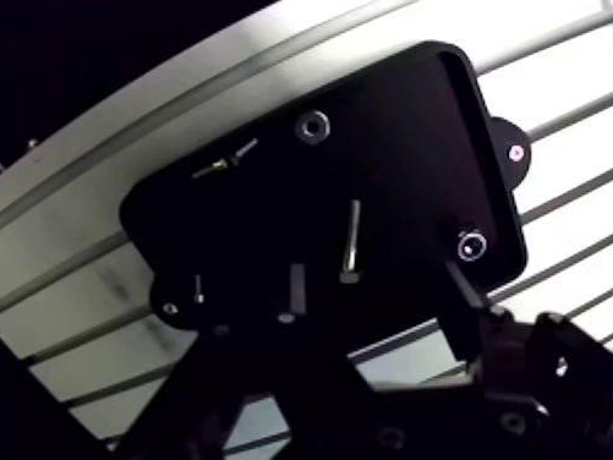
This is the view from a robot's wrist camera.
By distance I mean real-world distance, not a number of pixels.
line length the spot at column 32, row 346 to the spot at column 116, row 411	85 millimetres
can see the bright bolt	yes
pixel of the nut	column 313, row 126
can see the tray	yes
slotted table in view	yes
